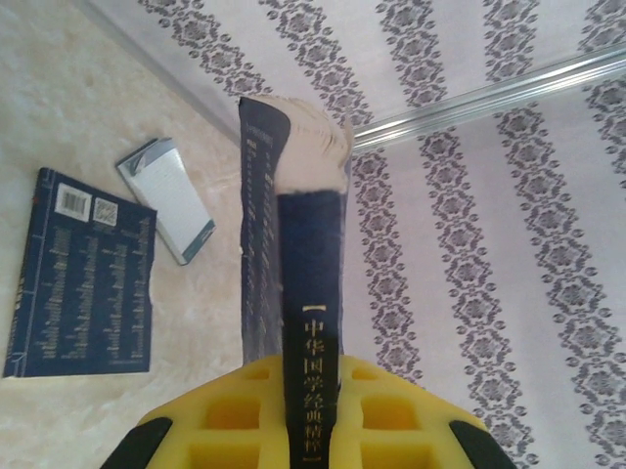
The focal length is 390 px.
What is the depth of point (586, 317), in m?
0.54
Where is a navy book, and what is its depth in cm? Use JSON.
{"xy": [83, 307], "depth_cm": 35.7}
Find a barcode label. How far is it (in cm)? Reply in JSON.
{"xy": [72, 204], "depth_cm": 37.0}
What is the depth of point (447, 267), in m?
0.64
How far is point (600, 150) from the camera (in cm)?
58.8
